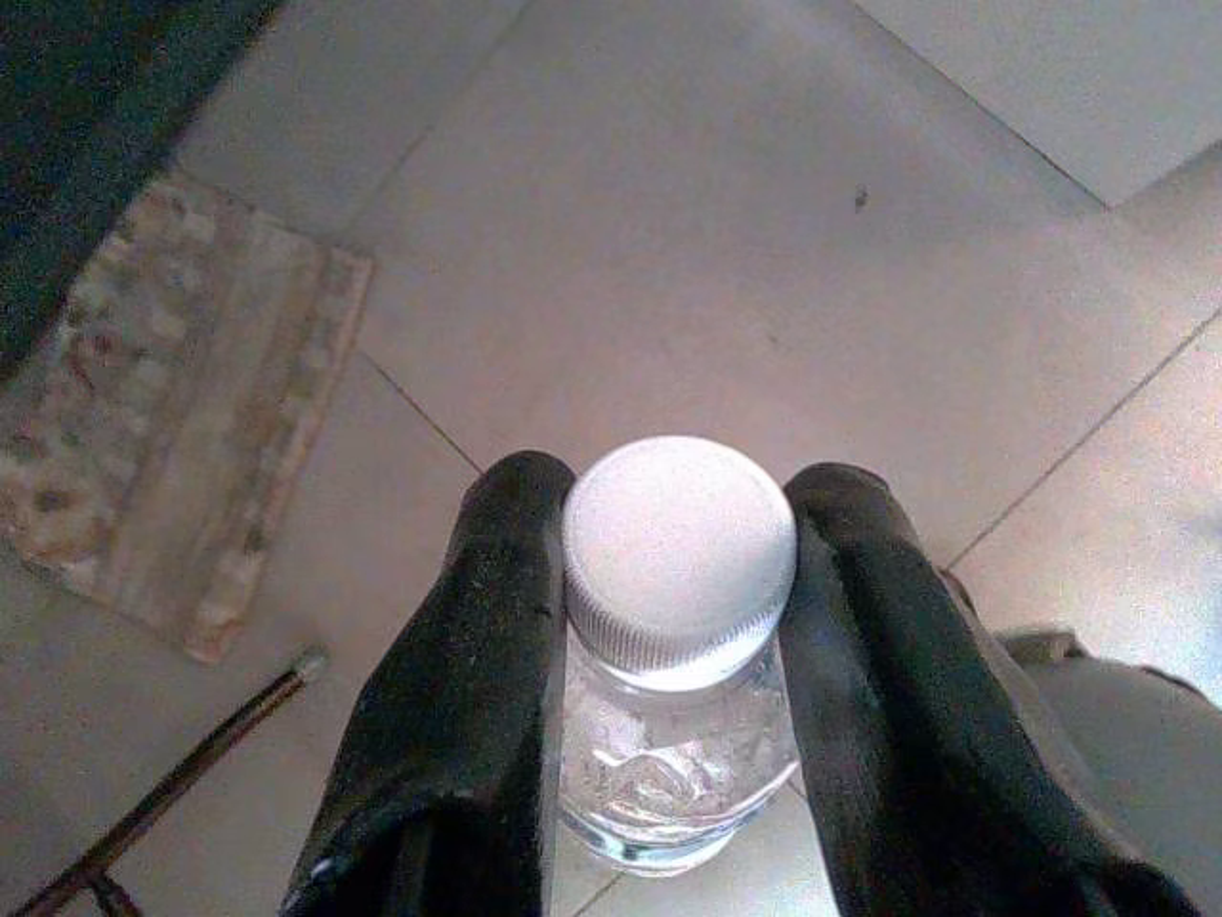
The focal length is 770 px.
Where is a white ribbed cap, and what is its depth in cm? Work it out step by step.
Position in the image: (680, 535)
Edge pixels: (679, 436), (679, 690)
Size in pixels = 690 − 436 = 254 px
Actual size ≈ 2.9 cm
Depth = focal length × actual size ÷ size in pixels = 770 × 2.9 ÷ 254 = 8.8 cm
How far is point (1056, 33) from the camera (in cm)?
48.3
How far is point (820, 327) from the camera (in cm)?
63.3
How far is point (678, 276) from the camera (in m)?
0.656
